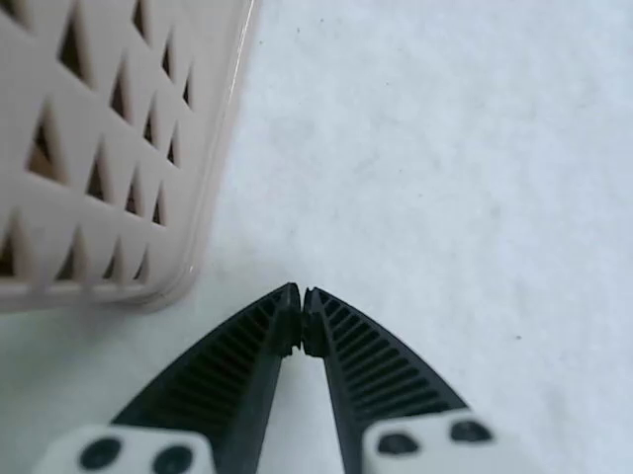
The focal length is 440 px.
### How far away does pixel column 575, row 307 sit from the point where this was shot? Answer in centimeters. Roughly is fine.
Roughly 14 centimeters from the viewpoint.

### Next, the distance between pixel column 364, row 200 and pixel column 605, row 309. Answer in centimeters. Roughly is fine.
The distance is about 8 centimeters.

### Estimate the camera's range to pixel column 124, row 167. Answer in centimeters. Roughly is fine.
Maybe 8 centimeters.

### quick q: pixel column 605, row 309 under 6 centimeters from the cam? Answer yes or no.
no

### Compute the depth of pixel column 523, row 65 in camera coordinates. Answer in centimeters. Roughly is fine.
Depth: 14 centimeters.

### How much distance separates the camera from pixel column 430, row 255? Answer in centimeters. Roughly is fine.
Roughly 14 centimeters.

